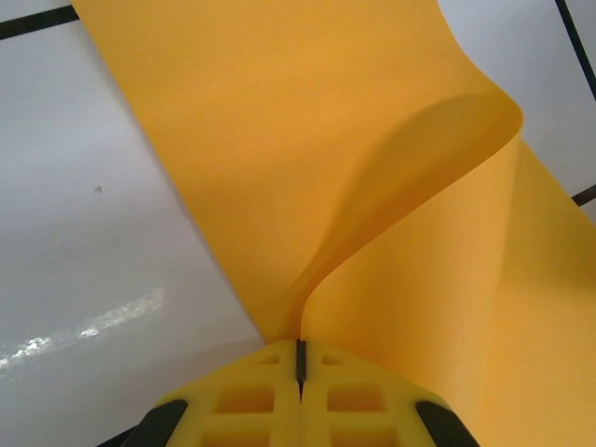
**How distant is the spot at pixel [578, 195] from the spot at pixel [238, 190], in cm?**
about 11.0 cm

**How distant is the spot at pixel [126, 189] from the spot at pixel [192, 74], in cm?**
about 3.4 cm

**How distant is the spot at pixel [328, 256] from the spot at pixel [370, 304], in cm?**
about 1.7 cm

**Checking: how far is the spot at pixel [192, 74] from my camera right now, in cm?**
about 9.4 cm

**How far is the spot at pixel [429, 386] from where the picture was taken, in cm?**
about 9.6 cm

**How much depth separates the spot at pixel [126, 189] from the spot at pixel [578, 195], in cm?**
about 2.9 cm

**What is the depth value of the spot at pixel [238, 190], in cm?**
about 9.5 cm

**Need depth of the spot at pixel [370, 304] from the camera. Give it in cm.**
about 9.7 cm

